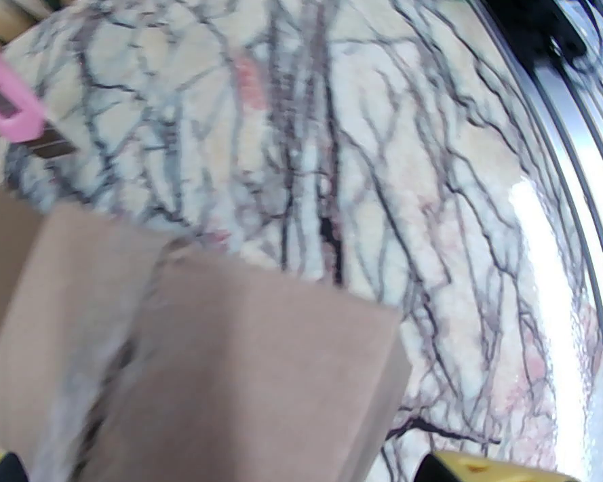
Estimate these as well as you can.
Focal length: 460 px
Between pixel column 300, row 333 and pixel column 48, row 67, the one more in the foreground is pixel column 300, row 333.
From the viewpoint, pixel column 327, row 64 is farther than pixel column 443, row 287 by approximately 3 in.
Along the camera's viewing axis, pixel column 303, row 323 is 4 in out.
The distance from the camera to pixel column 79, row 105 is 17 in.
The distance from the camera to pixel column 217, row 471 is 4 in.
As the crow flies, pixel column 79, row 105 to pixel column 217, row 471 is 17 in.
